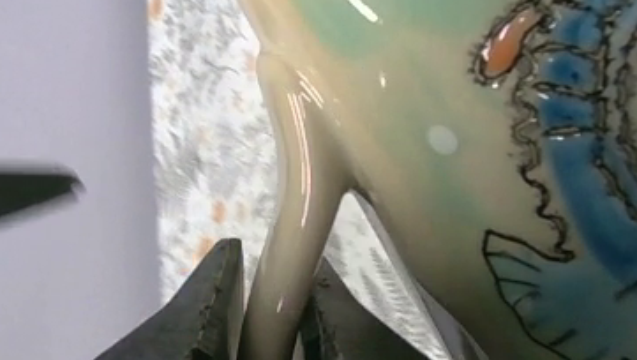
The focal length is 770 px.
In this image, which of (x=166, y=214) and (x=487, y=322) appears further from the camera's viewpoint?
(x=166, y=214)

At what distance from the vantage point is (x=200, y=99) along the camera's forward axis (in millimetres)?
757

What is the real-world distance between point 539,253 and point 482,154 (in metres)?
0.014

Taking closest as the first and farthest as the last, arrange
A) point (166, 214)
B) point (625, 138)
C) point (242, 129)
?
point (625, 138) < point (242, 129) < point (166, 214)

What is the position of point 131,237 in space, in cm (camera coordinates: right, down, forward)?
(-21.8, 6.6, 87.4)

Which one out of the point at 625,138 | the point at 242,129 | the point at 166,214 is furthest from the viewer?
the point at 166,214

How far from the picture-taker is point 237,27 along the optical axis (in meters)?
0.692

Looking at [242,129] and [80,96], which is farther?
[80,96]

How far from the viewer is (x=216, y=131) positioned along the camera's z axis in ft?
2.384

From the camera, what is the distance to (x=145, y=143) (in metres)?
0.896

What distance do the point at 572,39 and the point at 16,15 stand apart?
0.852 metres

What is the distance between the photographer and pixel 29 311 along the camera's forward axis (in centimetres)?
81.1

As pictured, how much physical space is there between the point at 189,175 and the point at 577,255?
2.318ft

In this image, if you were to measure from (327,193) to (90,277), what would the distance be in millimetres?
794

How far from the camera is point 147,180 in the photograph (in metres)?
0.891

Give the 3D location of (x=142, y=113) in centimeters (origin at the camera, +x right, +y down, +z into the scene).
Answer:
(-21.2, -7.9, 89.8)

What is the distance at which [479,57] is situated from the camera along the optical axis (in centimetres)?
9.1

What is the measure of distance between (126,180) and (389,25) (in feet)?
2.689

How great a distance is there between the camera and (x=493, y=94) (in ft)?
0.300

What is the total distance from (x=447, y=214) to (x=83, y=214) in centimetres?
80.6

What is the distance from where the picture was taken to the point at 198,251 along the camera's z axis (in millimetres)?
766

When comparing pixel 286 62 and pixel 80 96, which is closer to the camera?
pixel 286 62

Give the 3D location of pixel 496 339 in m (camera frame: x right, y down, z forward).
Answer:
(0.023, 0.021, 0.102)
